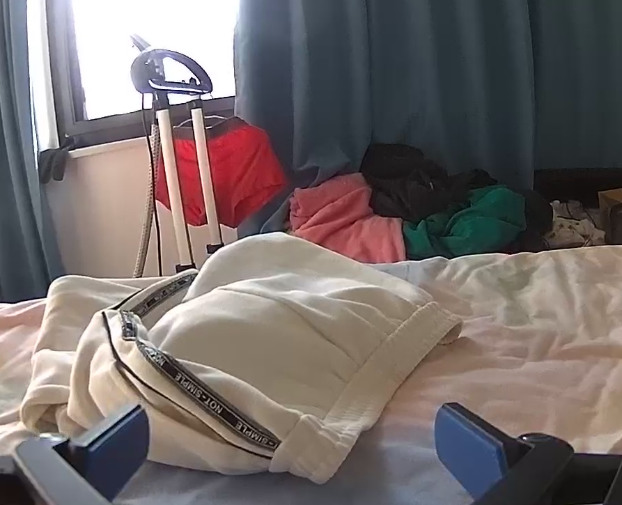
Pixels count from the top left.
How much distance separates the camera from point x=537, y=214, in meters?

around 1.199 m

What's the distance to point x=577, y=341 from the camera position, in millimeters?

around 479 mm

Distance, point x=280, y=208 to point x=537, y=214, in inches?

around 28.0 in

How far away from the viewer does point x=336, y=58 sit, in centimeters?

around 156.9 cm

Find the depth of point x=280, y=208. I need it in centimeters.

around 148.8 cm

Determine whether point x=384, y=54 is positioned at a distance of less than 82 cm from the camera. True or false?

false

